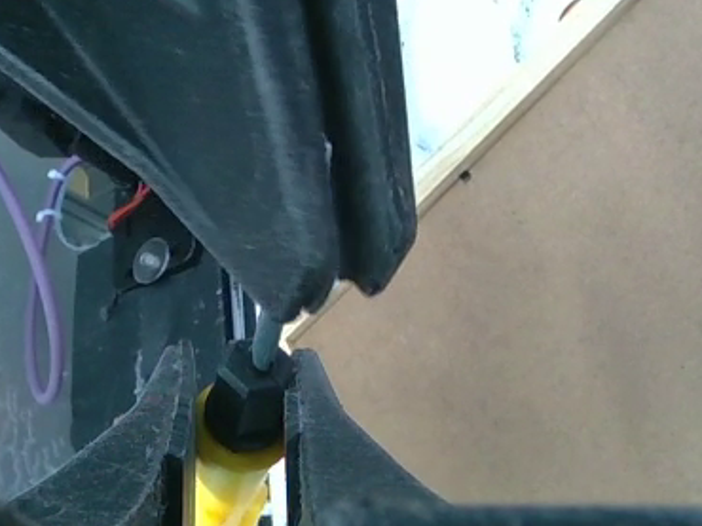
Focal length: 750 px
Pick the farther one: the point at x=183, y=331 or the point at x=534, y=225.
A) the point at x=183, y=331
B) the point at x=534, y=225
A
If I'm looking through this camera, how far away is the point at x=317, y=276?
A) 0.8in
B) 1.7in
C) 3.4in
C
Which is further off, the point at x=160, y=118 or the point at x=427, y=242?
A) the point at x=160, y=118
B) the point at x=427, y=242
B
